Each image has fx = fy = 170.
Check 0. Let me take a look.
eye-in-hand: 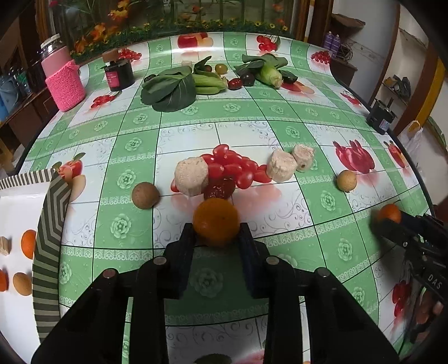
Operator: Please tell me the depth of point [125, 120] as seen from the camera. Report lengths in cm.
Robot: Approximately 20.7 cm.
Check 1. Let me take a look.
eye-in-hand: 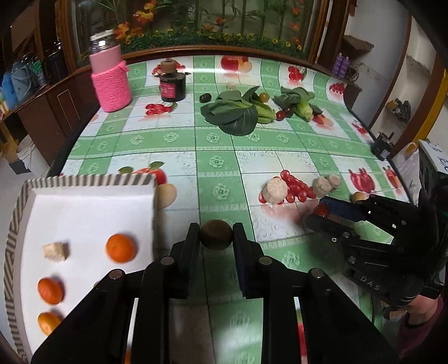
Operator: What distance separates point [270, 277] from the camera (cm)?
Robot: Point [270, 277] sits about 6.6 cm away.
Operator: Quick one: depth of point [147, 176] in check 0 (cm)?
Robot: Around 15.6 cm.
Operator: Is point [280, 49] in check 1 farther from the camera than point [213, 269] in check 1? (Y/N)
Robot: Y
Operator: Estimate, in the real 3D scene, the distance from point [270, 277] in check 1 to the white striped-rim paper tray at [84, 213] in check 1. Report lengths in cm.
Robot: roughly 21.5 cm
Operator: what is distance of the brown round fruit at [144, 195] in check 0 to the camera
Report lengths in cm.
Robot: 12.6 cm.
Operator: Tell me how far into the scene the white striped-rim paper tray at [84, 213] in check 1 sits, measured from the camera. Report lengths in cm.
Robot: It's 16.8 cm away.
